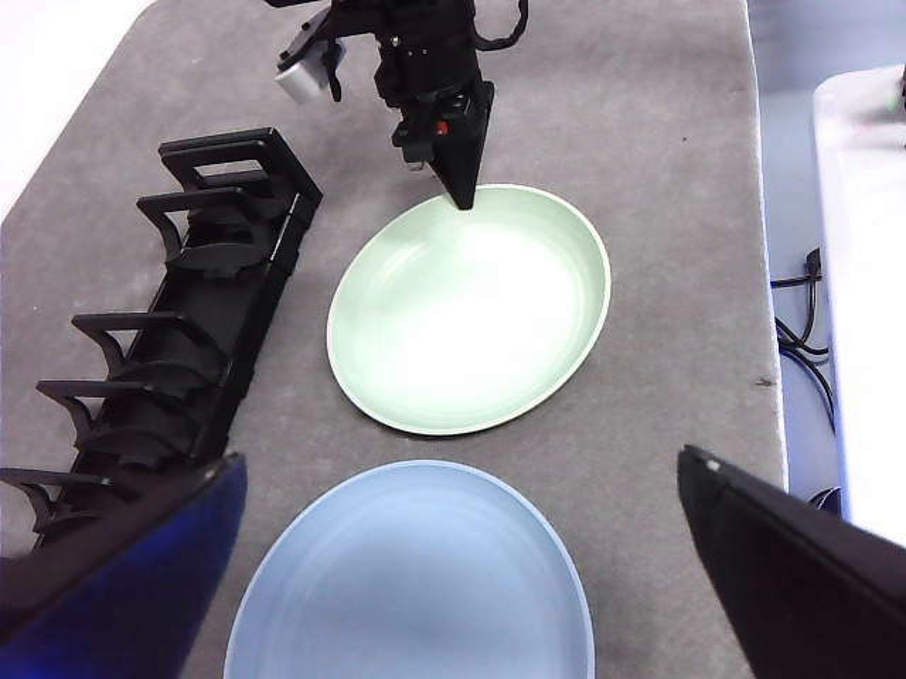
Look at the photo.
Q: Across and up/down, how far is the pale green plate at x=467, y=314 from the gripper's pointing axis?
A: 0.3 cm right / 6.9 cm down
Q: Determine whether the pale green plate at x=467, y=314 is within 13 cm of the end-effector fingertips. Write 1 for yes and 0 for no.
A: 0
